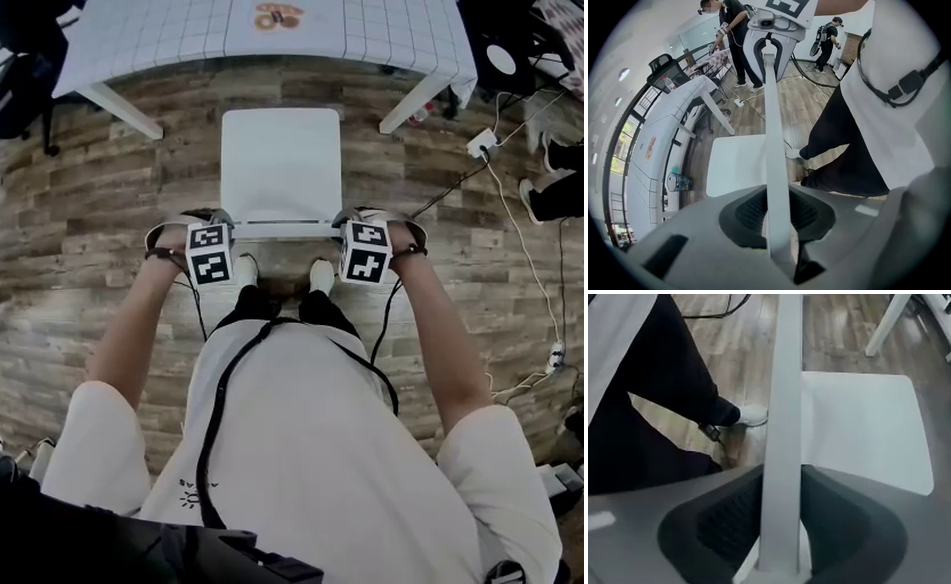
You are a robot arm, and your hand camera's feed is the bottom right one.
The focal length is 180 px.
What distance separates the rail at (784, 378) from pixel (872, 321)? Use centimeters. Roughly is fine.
Estimated: 145 cm.
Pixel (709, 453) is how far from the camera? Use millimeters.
It's 956 mm away.
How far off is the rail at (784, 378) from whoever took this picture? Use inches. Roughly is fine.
Maybe 5 in.
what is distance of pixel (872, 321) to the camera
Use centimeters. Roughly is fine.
The depth is 104 cm.
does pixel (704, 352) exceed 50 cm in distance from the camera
Yes.
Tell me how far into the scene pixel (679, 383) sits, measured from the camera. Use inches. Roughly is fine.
15 in from the camera.
